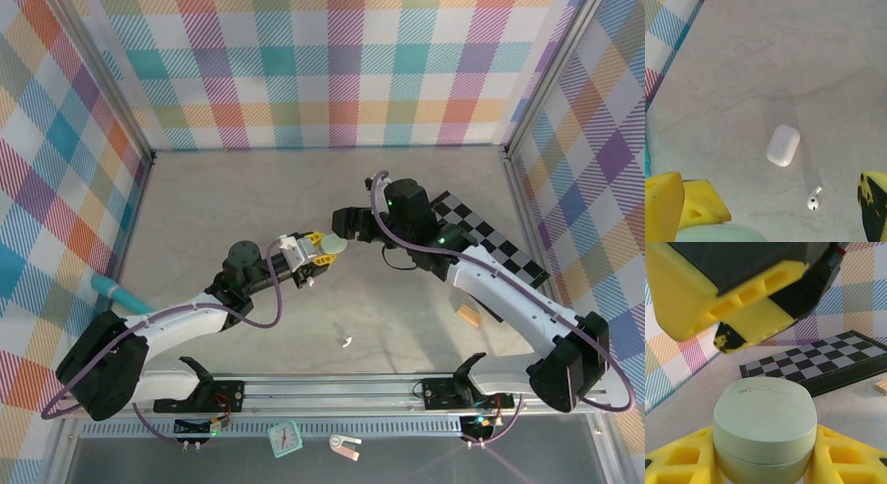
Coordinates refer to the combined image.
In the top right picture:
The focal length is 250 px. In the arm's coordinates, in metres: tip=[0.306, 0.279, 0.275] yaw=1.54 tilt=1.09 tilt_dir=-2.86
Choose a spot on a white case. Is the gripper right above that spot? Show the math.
White case: pixel (783, 145)
Spot straight below the gripper: (885, 220)
Gap right in the image ~ -0.114 m
Gap up in the image ~ 0.104 m
Image right, in the arm's axes = (cos(yaw), sin(yaw)) = (cos(1.54), sin(1.54)) = (0.031, 1.000)
Image up, in the arm's axes = (-sin(yaw), cos(yaw)) = (-1.000, 0.031)
Move = gap right * image right + gap up * image up = -0.114 * (0.031, 1.000) + 0.104 * (-1.000, 0.031) = (-0.108, -0.111) m
New position = tip + move = (0.306, 0.279) + (-0.108, -0.111) = (0.198, 0.168) m
Distance to move = sqrt((-0.108)**2 + (-0.111)**2) = 0.155 m
Lined up (within 0.02 m)? 0.155 >= 0.02, so no
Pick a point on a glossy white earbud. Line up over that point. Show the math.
Glossy white earbud: pixel (814, 199)
Spot straight below the gripper: (885, 220)
Gap right in the image ~ -0.078 m
Gap up in the image ~ 0.028 m
Image right, in the arm's axes = (cos(yaw), sin(yaw)) = (cos(1.54), sin(1.54)) = (0.031, 1.000)
Image up, in the arm's axes = (-sin(yaw), cos(yaw)) = (-1.000, 0.031)
Move = gap right * image right + gap up * image up = -0.078 * (0.031, 1.000) + 0.028 * (-1.000, 0.031) = (-0.030, -0.077) m
New position = tip + move = (0.306, 0.279) + (-0.030, -0.077) = (0.276, 0.202) m
Distance to move = sqrt((-0.030)**2 + (-0.077)**2) = 0.083 m
Lined up before moving (within 0.02 m)? 0.083 >= 0.02, so no
